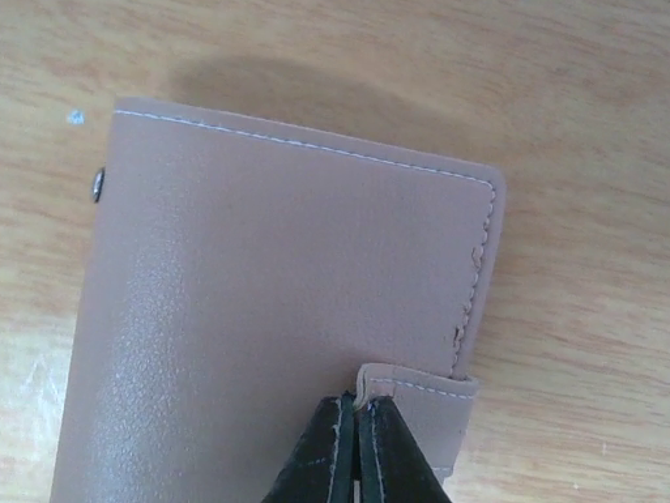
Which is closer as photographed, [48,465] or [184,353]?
[184,353]

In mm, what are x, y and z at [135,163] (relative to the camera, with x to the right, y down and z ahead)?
(-36, -16, 93)

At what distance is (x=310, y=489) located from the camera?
0.063m

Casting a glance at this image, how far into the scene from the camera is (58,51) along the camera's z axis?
10.9 centimetres

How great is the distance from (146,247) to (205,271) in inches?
0.44

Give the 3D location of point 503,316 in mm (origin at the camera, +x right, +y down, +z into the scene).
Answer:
(40, 15, 120)

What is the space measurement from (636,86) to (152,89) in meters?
0.109

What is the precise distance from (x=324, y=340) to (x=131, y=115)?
2.16 inches

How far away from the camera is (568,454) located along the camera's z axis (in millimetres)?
125

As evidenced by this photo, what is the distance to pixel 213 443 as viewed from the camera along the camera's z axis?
98mm

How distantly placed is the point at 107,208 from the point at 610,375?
118 millimetres

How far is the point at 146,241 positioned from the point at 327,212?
3.3 centimetres

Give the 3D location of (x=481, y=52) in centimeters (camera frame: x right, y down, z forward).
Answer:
(3.3, -4.4, 11.2)

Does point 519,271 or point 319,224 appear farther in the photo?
point 519,271

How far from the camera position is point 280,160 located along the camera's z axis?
0.315 feet

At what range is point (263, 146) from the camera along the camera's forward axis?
96 mm

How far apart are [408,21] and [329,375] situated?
0.077 m

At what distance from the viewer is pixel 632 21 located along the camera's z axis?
11.3 centimetres

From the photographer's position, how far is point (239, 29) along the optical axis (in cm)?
11.0

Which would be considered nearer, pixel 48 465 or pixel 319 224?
pixel 319 224

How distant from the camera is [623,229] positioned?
0.388ft
